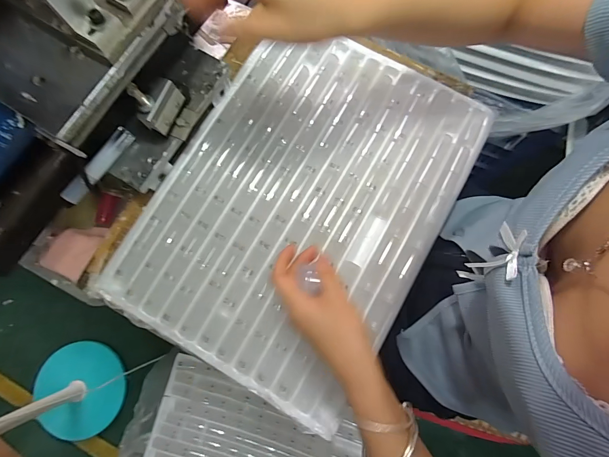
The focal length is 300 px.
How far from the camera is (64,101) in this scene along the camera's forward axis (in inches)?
10.66

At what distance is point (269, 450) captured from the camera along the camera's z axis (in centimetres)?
63.9

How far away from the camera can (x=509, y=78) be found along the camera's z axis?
0.618m

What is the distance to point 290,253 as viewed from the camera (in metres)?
0.295

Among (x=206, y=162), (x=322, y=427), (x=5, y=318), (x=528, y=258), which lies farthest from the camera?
(x=5, y=318)

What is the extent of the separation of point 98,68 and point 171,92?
0.086 metres

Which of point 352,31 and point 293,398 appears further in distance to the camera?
point 293,398

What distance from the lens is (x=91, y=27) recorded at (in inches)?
10.18

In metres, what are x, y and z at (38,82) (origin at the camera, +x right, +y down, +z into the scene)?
(-0.241, -0.132, 0.275)

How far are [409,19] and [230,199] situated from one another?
0.266m

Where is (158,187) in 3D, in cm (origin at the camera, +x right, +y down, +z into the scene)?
(-19.0, -5.3, 39.5)

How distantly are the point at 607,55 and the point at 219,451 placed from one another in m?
0.833

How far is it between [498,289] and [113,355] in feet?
3.659

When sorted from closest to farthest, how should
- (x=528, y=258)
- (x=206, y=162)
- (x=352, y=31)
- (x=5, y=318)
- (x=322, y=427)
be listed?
(x=528, y=258)
(x=352, y=31)
(x=322, y=427)
(x=206, y=162)
(x=5, y=318)

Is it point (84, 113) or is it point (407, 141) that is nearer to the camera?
point (84, 113)

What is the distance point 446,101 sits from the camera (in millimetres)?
413

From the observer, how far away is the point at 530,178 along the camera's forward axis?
85.5cm

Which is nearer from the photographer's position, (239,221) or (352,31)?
(352,31)

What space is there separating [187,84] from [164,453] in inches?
27.88

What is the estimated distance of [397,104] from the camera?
407 millimetres

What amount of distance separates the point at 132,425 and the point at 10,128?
62.8cm

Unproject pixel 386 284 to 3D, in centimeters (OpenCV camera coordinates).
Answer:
(10.0, 6.8, 37.1)

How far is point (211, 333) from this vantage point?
354 millimetres
